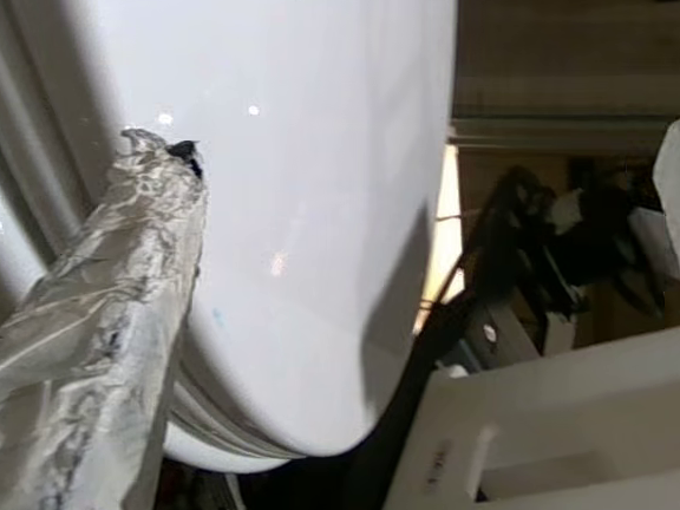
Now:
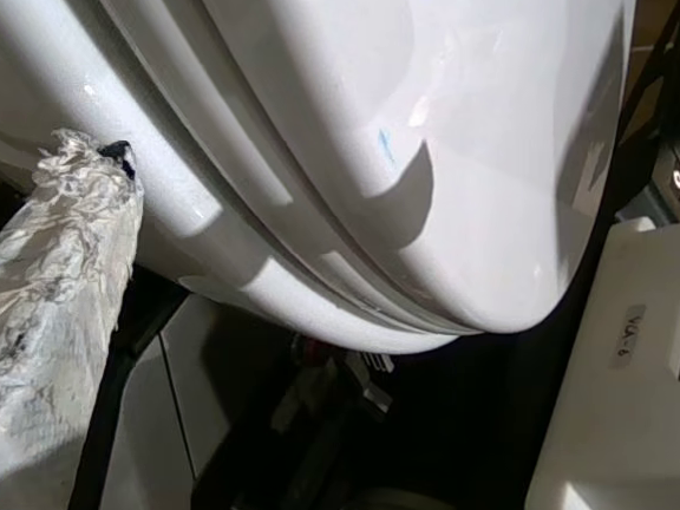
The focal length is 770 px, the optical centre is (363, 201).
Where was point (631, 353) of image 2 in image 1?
[437, 481]
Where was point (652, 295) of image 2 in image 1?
[457, 432]
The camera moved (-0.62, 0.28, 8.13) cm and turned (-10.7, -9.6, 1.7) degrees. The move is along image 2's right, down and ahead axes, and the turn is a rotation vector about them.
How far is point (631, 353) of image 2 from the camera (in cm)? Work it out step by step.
Same point in image 1: (437, 481)
Lens distortion: small
With the camera's turn undone = (437, 481) rotated by (10.7, 9.6, -1.7) degrees = (570, 328)
Shift in x = 570 − 631 = -61 px
Pixels from centre = 570 − 363 = 207 px
Depth = (focal length × move right − pixels from centre × move ahead) / shift = (770 × (-0.62) − 207 × 8.13) / (-61) = (-477.4 − 1682.91) / (-61) = -2160.31 / (-61) = 35.4 cm
